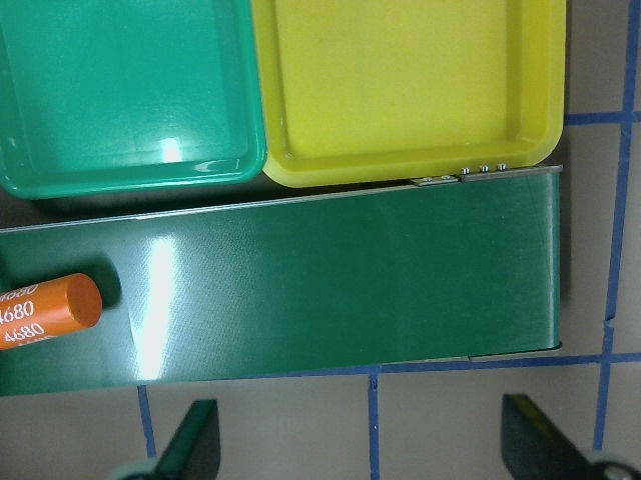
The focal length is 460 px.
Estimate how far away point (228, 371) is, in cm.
40.9
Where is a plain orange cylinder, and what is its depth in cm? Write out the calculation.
Pixel: (63, 305)
Endpoints: (39, 283), (54, 336)
Size in the image = sqrt((54 - 39)^2 + (336 - 283)^2) = 55 px
True size: about 4.5 cm
Depth = focal length * true size / size in the image = 460 * 4.5 / 55 = 37.6 cm
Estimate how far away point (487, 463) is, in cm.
50.1
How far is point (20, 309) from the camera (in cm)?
36.8
